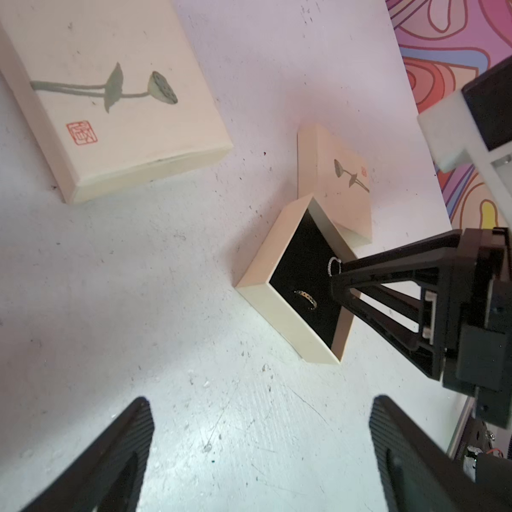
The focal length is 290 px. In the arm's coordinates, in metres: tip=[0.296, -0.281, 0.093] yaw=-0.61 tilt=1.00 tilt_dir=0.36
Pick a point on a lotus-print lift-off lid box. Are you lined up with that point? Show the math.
Lotus-print lift-off lid box: pixel (98, 65)
Spot straight below the gripper: (162, 389)
Gap right in the image ≈ -0.059 m
Gap up in the image ≈ 0.131 m
Image right, in the arm's axes = (cos(yaw), sin(yaw)) = (cos(-0.61), sin(-0.61)) = (0.820, -0.573)
Image up, in the arm's axes = (-sin(yaw), cos(yaw)) = (0.573, 0.820)
Move = gap right × image right + gap up × image up = -0.059 × (0.820, -0.573) + 0.131 × (0.573, 0.820) = (0.027, 0.141) m
New position = tip + move = (0.296, -0.281) + (0.027, 0.141) = (0.323, -0.140) m
Length of the move = √(0.027² + 0.141²) = 0.144 m
Lined up (within 0.02 m)? 0.144 ≥ 0.02, so no
